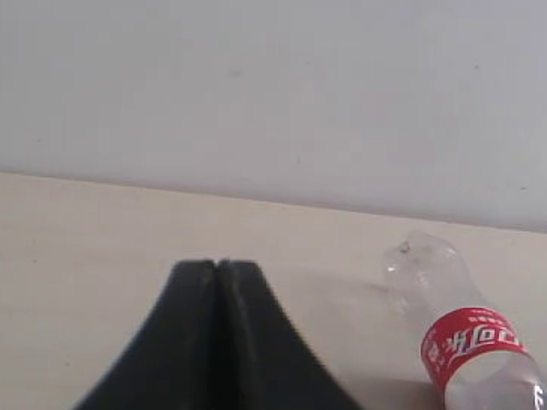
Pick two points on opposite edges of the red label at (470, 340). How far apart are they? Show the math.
Real size ≈ 5.6 cm
Edge pixels: (424, 361), (508, 324)
Size in pixels = √((508 − 424)² + (361 − 324)²) = 92 px
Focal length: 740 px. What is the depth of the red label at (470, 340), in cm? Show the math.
Depth = focal length × real size / size in pixels = 740 × 5.6 / 92 = 45.0 cm
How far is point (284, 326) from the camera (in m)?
0.10
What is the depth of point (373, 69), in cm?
69.2
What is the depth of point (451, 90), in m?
0.71
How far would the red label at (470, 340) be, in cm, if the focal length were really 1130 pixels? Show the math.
Depth = focal length × real size / size in pixels = 1130 × 5.6 / 92 = 68.8 cm
